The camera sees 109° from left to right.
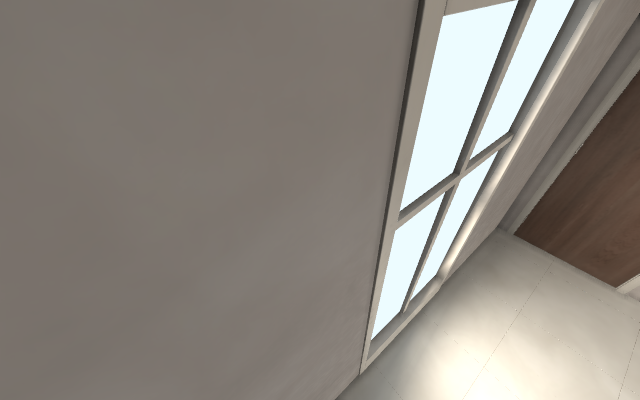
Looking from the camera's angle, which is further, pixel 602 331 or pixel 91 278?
pixel 602 331

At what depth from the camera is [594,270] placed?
2.04 meters

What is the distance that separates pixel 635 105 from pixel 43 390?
2.75m

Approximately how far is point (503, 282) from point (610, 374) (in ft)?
2.48

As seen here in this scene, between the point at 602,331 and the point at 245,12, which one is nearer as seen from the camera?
the point at 245,12

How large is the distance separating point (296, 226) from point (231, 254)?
104 mm

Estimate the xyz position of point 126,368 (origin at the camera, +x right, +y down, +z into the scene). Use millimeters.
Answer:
(-251, 219, 297)

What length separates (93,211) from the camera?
19.0cm

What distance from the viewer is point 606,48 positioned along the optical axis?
1237mm

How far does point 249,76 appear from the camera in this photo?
212 mm

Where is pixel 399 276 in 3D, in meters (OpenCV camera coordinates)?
(0.413, 0.398, 1.189)

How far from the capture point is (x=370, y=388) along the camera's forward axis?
5.288 ft

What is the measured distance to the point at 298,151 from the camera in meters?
0.29

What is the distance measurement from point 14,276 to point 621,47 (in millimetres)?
2636

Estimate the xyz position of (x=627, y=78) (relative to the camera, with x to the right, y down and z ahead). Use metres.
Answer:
(1.936, -0.765, 1.440)

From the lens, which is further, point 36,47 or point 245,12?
point 245,12

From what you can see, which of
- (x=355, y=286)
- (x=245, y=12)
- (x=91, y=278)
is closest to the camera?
(x=245, y=12)

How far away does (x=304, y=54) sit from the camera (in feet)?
0.77

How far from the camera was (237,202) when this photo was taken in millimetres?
274

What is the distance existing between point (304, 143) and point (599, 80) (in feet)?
7.83

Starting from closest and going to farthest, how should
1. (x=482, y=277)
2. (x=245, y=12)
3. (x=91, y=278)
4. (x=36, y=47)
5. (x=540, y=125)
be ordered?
(x=36, y=47), (x=245, y=12), (x=91, y=278), (x=540, y=125), (x=482, y=277)

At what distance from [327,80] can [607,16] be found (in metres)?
1.43

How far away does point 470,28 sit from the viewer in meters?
0.48
